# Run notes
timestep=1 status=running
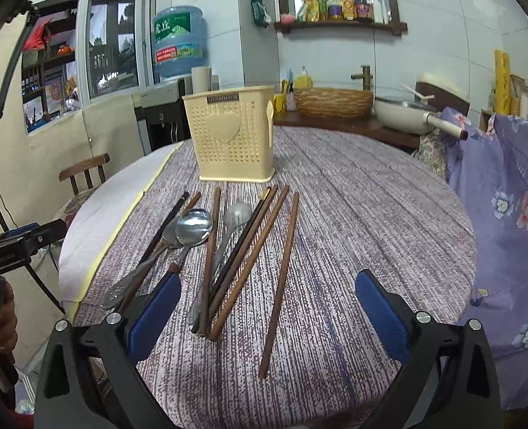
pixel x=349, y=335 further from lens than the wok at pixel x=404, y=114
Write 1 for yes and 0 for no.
0
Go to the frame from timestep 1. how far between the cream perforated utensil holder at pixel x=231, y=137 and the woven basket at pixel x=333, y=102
~63.2 cm
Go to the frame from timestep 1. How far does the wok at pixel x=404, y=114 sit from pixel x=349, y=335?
~78.7 cm
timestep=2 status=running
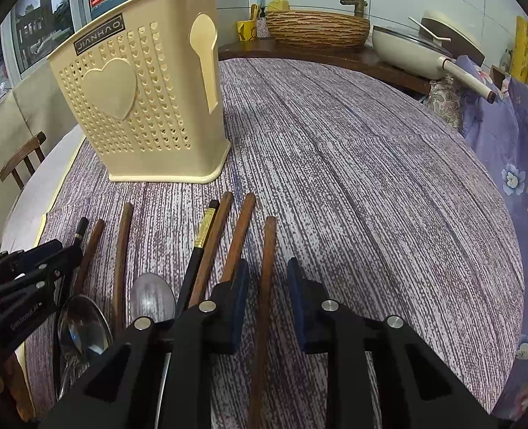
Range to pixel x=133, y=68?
~9.4 cm
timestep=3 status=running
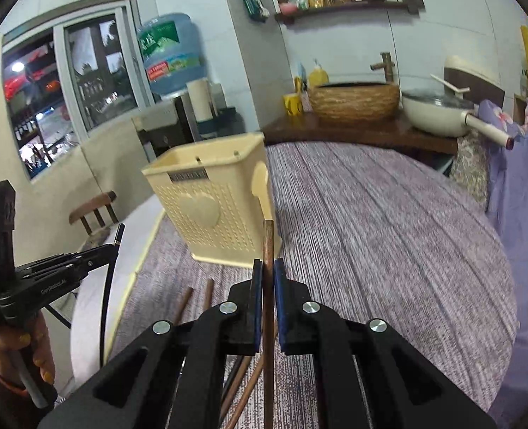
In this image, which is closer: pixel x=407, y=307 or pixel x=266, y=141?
pixel x=407, y=307
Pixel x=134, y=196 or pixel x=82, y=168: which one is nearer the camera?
pixel x=82, y=168
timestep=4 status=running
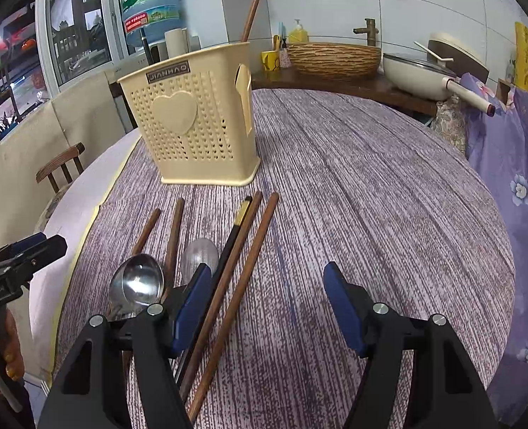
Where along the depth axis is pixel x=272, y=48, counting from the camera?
~92.3 cm
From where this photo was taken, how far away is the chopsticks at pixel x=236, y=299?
~15.1 cm
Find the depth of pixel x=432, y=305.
~12.1 cm
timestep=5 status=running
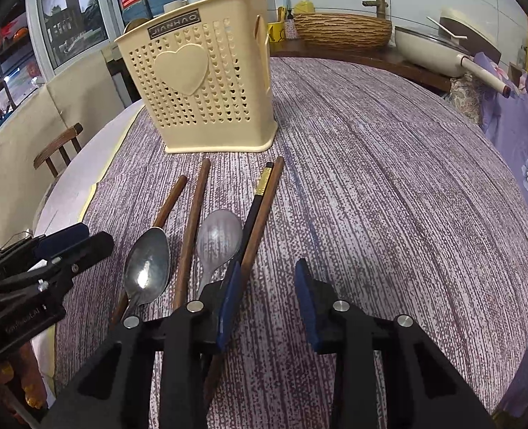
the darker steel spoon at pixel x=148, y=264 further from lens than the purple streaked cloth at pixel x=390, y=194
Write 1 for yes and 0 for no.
0
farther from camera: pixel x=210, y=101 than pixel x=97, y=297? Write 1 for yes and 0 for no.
1
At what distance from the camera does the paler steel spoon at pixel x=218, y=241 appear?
~13.9 cm
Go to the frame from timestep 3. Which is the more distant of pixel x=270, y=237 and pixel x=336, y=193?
pixel x=336, y=193
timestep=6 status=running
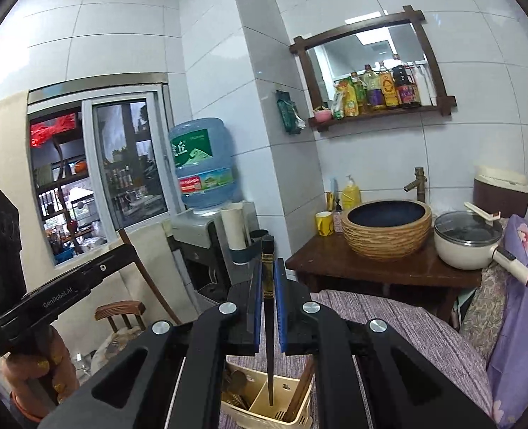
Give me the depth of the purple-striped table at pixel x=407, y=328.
~38.3 cm
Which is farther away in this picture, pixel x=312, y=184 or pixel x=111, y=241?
pixel x=312, y=184
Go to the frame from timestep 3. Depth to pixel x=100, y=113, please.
~75.3 cm
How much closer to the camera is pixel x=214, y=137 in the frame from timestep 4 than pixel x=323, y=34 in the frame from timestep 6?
59.2 cm
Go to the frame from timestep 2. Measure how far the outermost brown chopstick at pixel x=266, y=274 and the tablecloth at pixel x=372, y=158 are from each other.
~15.4 cm
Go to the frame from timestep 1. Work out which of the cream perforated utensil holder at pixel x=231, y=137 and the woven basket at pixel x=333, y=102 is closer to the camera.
the cream perforated utensil holder
